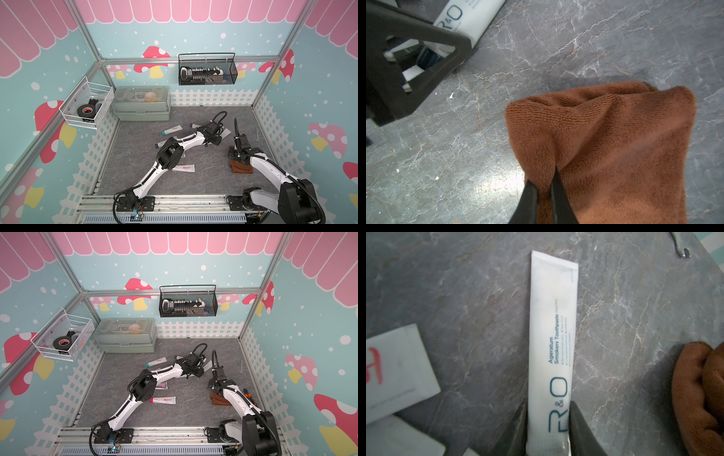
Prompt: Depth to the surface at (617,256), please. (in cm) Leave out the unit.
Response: 14.1

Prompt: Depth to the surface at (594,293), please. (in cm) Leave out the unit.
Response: 12.5

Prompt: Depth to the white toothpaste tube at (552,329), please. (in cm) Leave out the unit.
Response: 9.2

